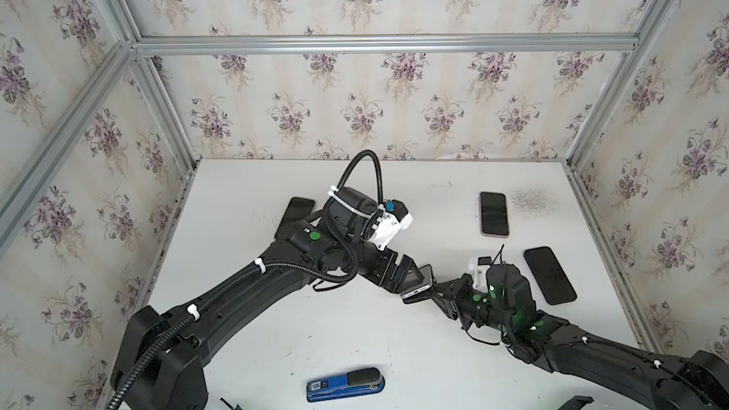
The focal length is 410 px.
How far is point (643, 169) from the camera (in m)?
1.012
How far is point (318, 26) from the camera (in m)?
1.006
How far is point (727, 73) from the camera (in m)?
0.783
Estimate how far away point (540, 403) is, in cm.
81.1
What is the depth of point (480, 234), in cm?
107.2
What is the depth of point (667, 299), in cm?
92.9
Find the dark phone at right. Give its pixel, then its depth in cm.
(492, 205), 113.7 cm
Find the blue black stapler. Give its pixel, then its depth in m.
(359, 381), 0.781 m
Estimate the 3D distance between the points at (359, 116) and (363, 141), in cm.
8.2
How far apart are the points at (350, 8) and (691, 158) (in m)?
0.831
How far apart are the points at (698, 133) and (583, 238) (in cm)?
36.0
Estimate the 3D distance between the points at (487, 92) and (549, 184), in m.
0.330
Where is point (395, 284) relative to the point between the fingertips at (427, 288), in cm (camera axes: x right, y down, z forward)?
-7.5, -4.4, -17.2
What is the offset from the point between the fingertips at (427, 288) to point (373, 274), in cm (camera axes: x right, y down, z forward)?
-11.3, -5.7, -15.4
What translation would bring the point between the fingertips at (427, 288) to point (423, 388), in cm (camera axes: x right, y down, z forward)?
-0.9, 20.1, -1.8
